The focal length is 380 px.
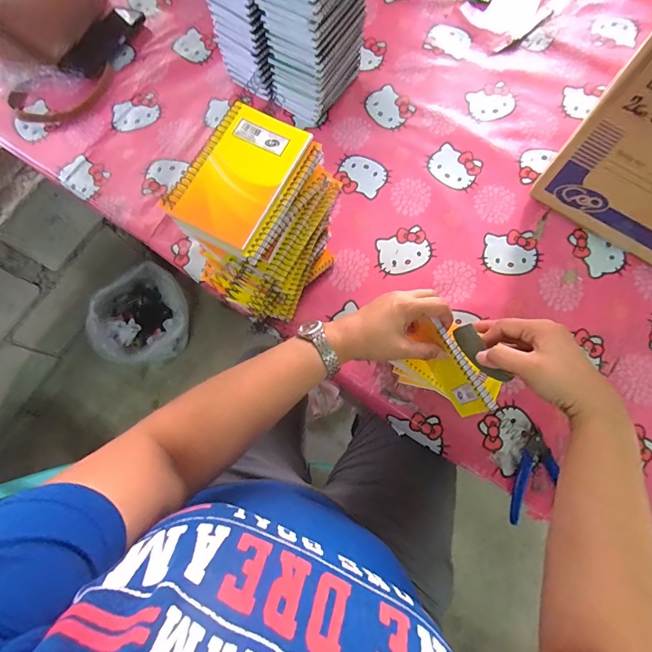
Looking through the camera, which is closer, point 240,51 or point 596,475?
point 596,475

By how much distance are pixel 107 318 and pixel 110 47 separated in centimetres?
70.6

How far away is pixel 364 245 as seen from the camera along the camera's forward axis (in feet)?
1.910

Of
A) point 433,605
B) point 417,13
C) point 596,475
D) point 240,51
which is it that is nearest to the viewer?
point 596,475

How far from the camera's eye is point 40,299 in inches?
39.27

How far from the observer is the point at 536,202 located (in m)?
0.591

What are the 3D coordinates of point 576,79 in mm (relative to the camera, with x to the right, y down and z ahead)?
(422, -416, 644)

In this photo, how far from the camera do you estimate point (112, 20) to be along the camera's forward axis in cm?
68.4

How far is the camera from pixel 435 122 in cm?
63.4

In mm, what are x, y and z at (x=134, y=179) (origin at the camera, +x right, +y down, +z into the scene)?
(-313, -240, 624)

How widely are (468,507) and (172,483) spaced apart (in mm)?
1099

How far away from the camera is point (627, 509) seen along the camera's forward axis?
31.1cm

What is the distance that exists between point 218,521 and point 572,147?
57.6 cm

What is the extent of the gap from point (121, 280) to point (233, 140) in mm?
913

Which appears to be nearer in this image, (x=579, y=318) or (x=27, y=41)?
(x=579, y=318)

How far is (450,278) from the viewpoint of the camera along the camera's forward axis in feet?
1.859

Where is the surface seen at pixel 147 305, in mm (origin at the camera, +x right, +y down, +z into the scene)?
(-558, -65, 1194)

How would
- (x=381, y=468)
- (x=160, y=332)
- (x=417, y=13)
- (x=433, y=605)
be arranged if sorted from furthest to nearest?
(x=160, y=332), (x=417, y=13), (x=381, y=468), (x=433, y=605)

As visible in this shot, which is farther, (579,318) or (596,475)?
(579,318)

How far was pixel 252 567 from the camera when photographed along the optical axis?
0.794 feet

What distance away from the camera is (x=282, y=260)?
39.3 centimetres

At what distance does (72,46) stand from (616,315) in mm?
992

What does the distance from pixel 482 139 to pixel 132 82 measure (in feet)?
1.984
